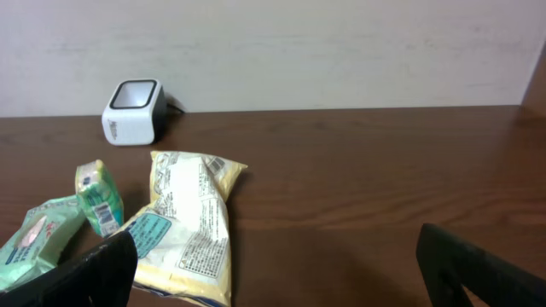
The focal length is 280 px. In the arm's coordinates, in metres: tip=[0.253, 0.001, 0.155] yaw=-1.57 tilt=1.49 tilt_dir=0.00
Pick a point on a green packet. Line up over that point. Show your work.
Green packet: at (31, 251)
Where the gripper would land: below the picture
Gap right in the picture ≈ -0.235 m
Gap up in the picture ≈ 0.117 m
Picture right, in the arm's axes = (cos(yaw), sin(yaw)) = (cos(-1.57), sin(-1.57)) = (0.001, -1.000)
Picture up, in the arm's axes = (-sin(yaw), cos(yaw)) = (1.000, 0.001)
Move = gap right · picture right + gap up · picture up = -0.235 · (0.001, -1.000) + 0.117 · (1.000, 0.001) = (0.117, 0.235) m
New position = tip + move = (0.253, 0.001) + (0.117, 0.235) = (0.370, 0.236) m
Length of the move = √(0.117² + 0.235²) = 0.263 m
Lined up before the move (within 0.02 m)? 0.263 ≥ 0.02, so no
